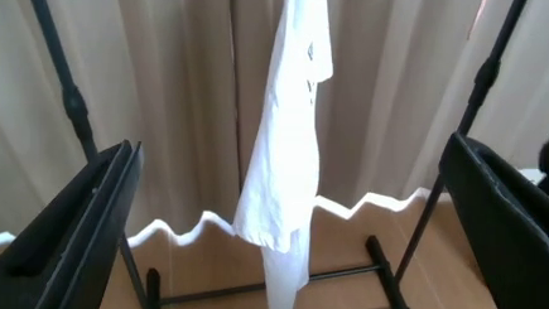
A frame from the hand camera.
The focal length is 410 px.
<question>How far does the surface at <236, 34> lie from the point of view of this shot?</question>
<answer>103.3 cm</answer>
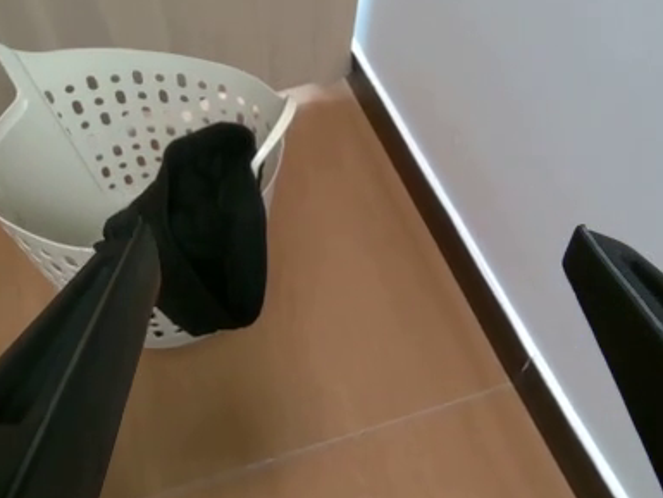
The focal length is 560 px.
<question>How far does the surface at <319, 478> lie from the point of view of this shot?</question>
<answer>81.6 cm</answer>
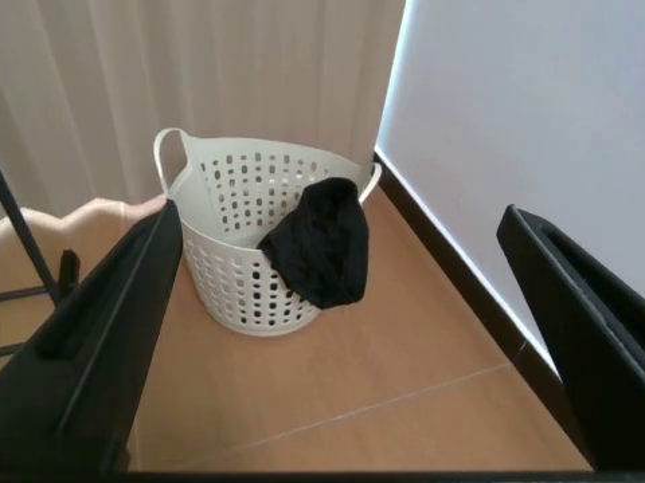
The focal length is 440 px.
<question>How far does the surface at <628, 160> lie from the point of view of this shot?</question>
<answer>72.9 cm</answer>
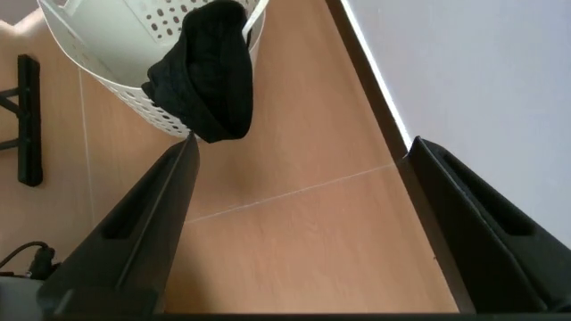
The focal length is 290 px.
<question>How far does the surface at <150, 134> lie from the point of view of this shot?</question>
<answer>83.7 cm</answer>
